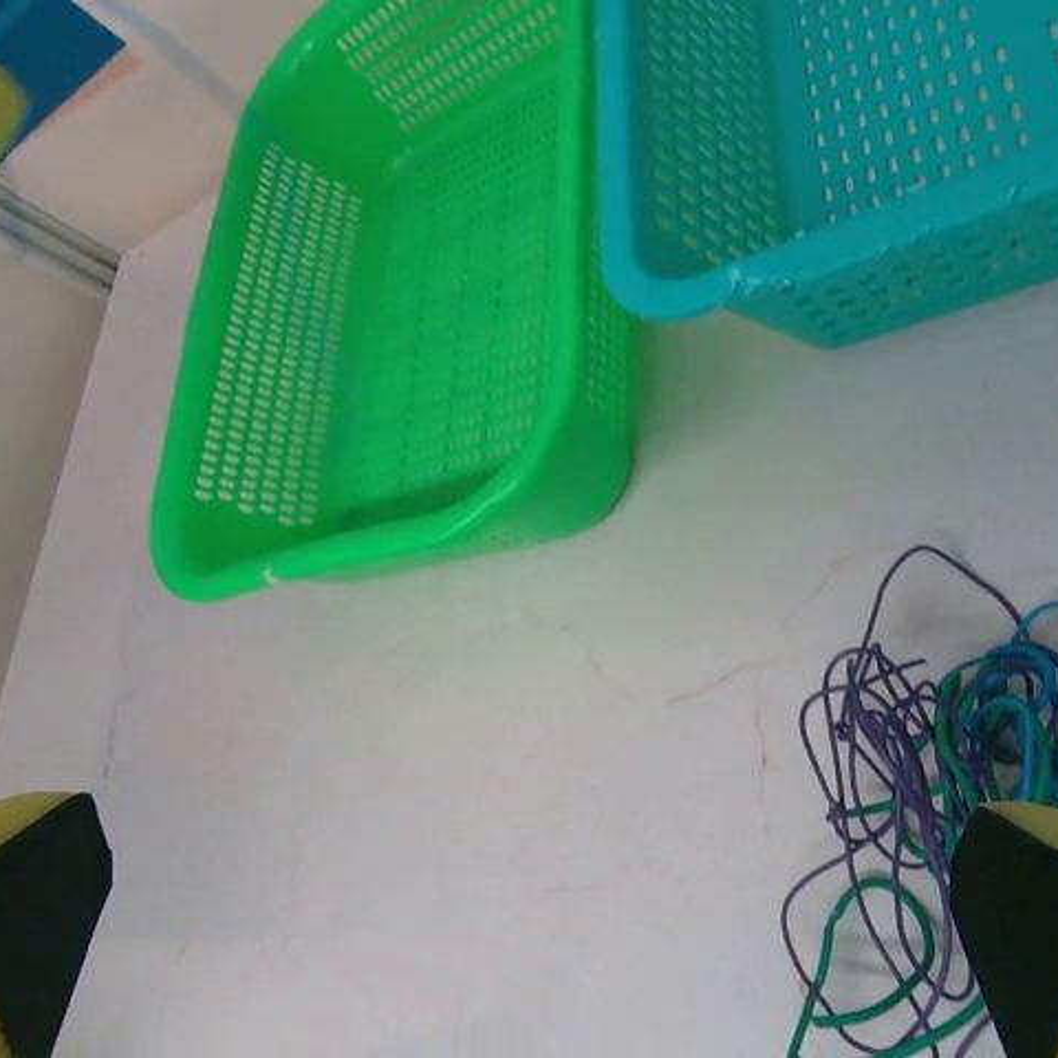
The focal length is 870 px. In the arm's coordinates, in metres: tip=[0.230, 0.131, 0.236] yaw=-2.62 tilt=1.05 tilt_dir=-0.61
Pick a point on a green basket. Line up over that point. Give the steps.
Green basket: at (389, 530)
Going straight down, the gripper lands at: (976, 895)
Offset right in the picture ≈ -0.160 m
Offset up in the picture ≈ 0.129 m
Picture right, in the arm's axes = (cos(yaw), sin(yaw)) = (cos(-2.62), sin(-2.62)) = (-0.867, -0.498)
Picture up, in the arm's axes = (-sin(yaw), cos(yaw)) = (0.498, -0.867)
Move = offset right × picture right + offset up × picture up = -0.160 × (-0.867, -0.498) + 0.129 × (0.498, -0.867) = (0.203, -0.032) m
Target = tip + move = (0.230, 0.131) + (0.203, -0.032) = (0.433, 0.099) m
Distance to move = √(0.203² + (-0.032)²) = 0.206 m
Lined up already (within 0.02 m)? 0.206 ≥ 0.02, so no
